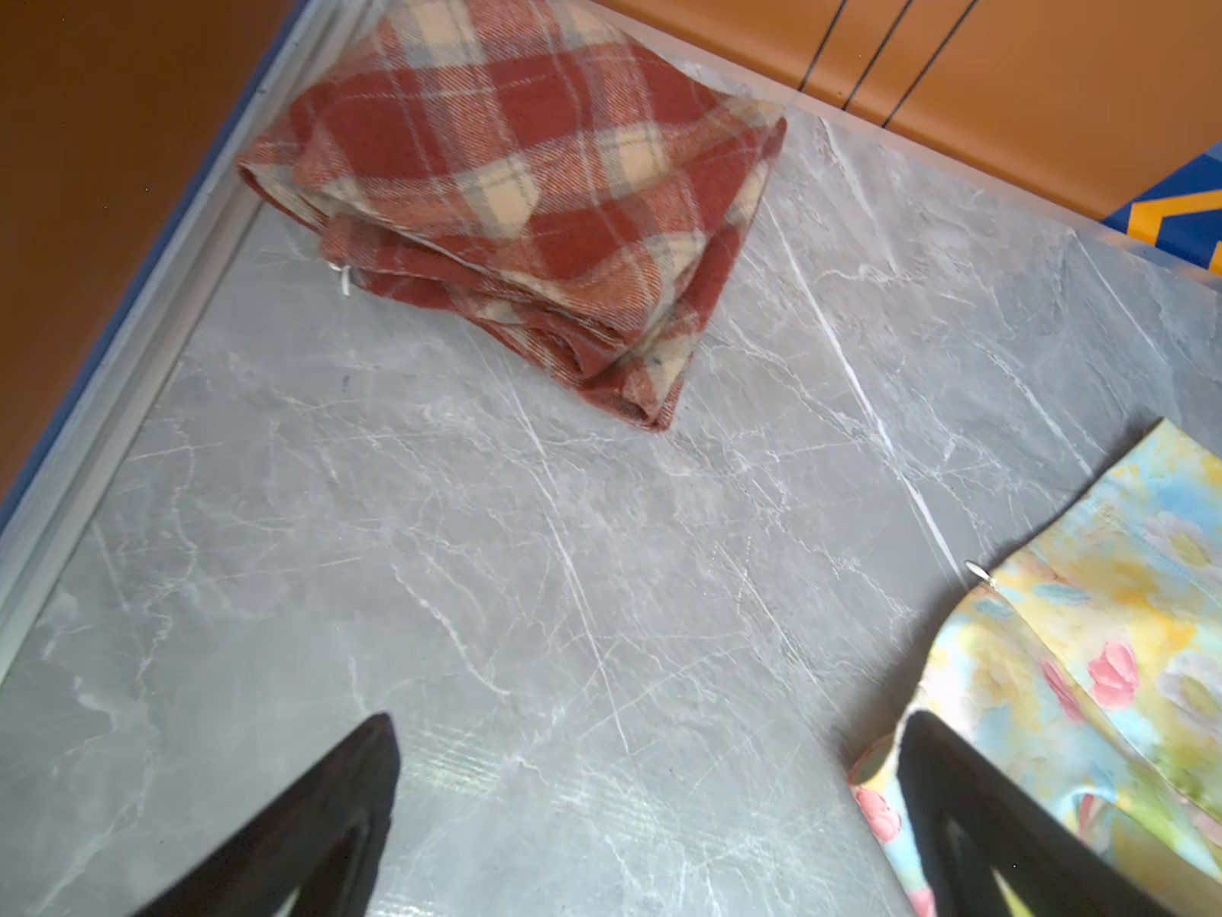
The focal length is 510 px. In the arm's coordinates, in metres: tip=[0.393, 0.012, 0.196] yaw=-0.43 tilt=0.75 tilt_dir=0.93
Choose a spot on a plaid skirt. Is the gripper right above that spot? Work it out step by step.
Plaid skirt: at (526, 198)
Spot straight below the gripper: (582, 652)
Offset right in the image ~ -0.038 m
Offset up in the image ~ 0.225 m
Image right, in the arm's axes = (cos(yaw), sin(yaw)) = (cos(-0.43), sin(-0.43)) = (0.909, -0.417)
Image up, in the arm's axes = (-sin(yaw), cos(yaw)) = (0.417, 0.909)
Move = offset right * image right + offset up * image up = -0.038 * (0.909, -0.417) + 0.225 * (0.417, 0.909) = (0.059, 0.220) m
New position = tip + move = (0.393, 0.012) + (0.059, 0.220) = (0.452, 0.232) m
Length of the move = sqrt(0.059**2 + 0.220**2) = 0.228 m
Lined up (within 0.02 m)? 0.228 >= 0.02, so no
